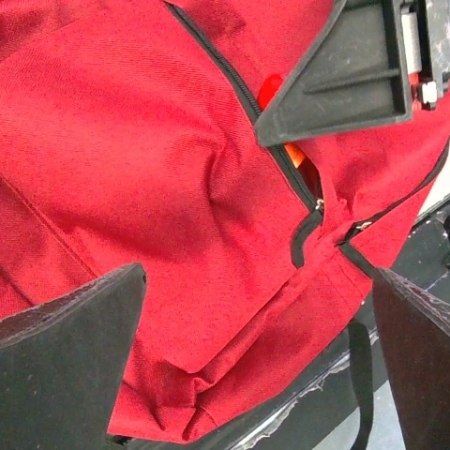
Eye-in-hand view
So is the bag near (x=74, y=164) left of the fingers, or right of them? Left.
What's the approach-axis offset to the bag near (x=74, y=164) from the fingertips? 9.5 cm.
